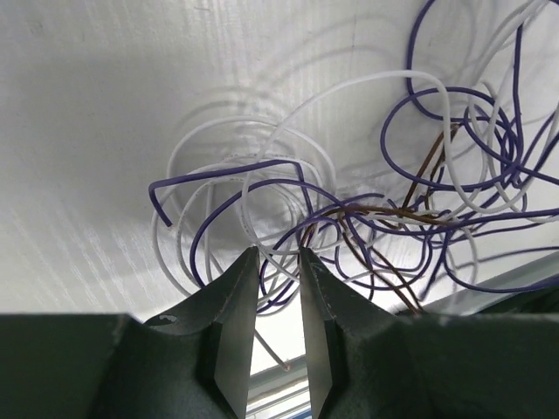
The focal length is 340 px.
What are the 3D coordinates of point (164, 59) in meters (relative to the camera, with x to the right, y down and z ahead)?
(-0.033, -0.044, 0.097)

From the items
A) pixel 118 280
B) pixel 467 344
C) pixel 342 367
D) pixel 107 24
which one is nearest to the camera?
pixel 467 344

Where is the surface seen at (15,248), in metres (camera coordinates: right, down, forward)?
(-0.090, 0.011, 0.114)

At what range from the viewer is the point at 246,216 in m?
0.140

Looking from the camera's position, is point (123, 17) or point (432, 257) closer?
point (123, 17)

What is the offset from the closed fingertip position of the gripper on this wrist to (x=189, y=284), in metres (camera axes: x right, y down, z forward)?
(-0.040, 0.014, 0.004)

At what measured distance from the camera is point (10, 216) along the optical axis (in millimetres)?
107

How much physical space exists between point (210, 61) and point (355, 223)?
4.09 inches

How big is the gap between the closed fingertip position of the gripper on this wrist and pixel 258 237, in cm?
1.1

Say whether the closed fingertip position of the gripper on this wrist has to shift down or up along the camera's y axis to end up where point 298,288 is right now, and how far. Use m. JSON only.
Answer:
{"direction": "down", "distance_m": 0.023}

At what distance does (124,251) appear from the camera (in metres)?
0.131

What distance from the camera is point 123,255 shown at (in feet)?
0.433

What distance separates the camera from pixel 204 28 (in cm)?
9.6

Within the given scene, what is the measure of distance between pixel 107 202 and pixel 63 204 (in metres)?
0.013

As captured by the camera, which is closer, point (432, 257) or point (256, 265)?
point (256, 265)

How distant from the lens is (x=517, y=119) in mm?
159

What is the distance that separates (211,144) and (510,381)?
0.347 feet

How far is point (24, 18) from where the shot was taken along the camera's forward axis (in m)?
0.081

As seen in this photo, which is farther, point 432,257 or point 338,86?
point 432,257

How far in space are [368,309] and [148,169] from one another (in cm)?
8.3

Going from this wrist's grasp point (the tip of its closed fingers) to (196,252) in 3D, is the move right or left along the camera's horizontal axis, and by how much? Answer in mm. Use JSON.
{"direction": "left", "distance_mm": 34}

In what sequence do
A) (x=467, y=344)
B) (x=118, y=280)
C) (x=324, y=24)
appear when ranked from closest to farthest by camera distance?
(x=467, y=344) → (x=324, y=24) → (x=118, y=280)

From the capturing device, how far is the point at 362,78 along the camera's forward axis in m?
0.122

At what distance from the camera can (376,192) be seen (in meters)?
0.163

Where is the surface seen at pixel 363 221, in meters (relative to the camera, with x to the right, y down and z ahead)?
(0.040, 0.003, 0.165)

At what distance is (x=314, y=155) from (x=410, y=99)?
44 mm

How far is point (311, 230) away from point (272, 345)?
0.095 metres
